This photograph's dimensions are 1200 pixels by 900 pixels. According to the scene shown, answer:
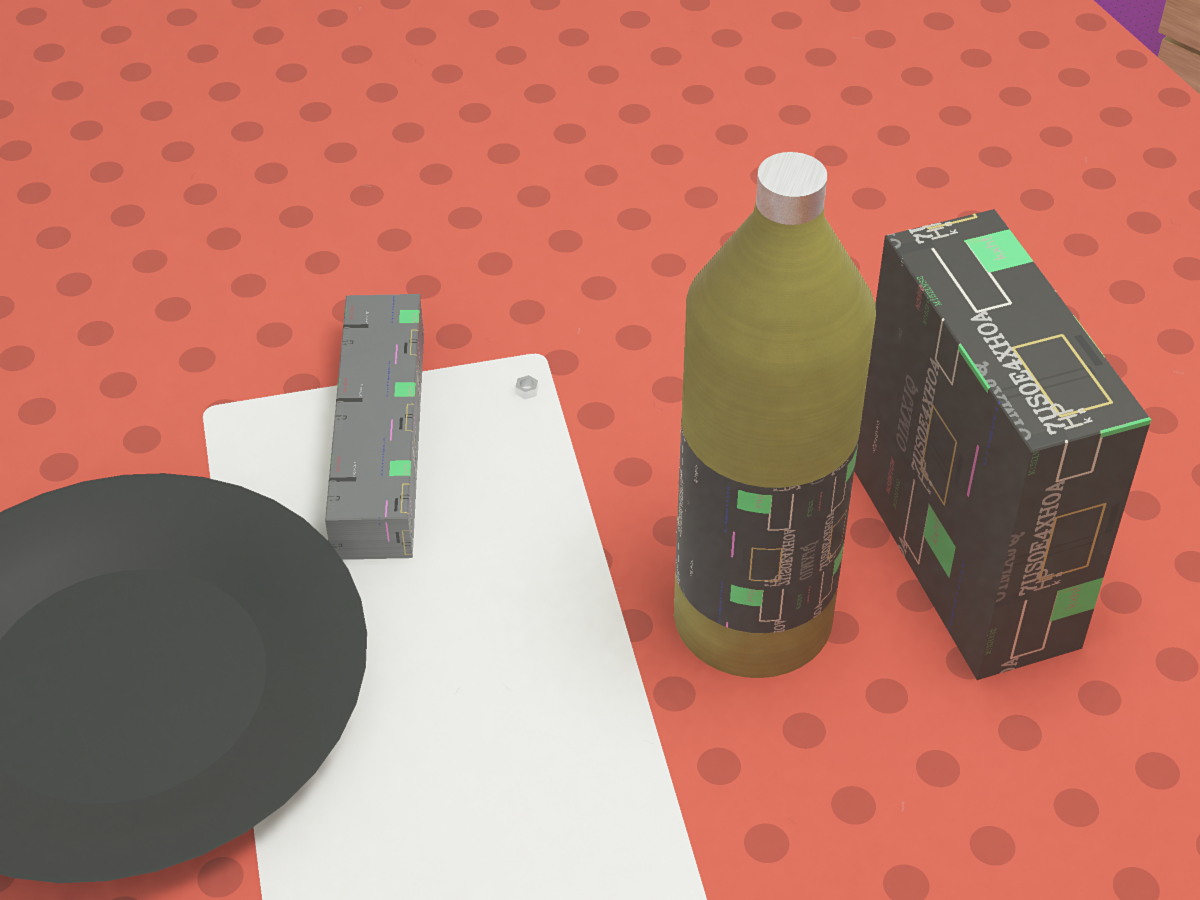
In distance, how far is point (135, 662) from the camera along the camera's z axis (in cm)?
104.0

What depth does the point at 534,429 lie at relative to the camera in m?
1.160

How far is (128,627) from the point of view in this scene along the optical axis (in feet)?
3.465

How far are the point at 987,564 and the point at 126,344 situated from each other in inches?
21.99

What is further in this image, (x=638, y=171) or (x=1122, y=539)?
(x=638, y=171)

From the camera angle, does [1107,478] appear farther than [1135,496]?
No

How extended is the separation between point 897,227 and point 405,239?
1.071 ft

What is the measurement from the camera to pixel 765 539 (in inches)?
37.47

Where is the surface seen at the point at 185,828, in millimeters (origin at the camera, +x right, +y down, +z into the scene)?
(-206, 188, 958)

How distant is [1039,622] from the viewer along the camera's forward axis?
3.326 feet

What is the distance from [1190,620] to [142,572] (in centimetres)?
58.2

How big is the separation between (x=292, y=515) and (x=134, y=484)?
9.6cm

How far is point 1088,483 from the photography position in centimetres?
93.6

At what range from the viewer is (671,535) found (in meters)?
1.105

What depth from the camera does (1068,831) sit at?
3.193ft

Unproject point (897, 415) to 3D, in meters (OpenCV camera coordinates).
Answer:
(0.162, -0.019, 1.049)

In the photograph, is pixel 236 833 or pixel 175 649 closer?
pixel 236 833
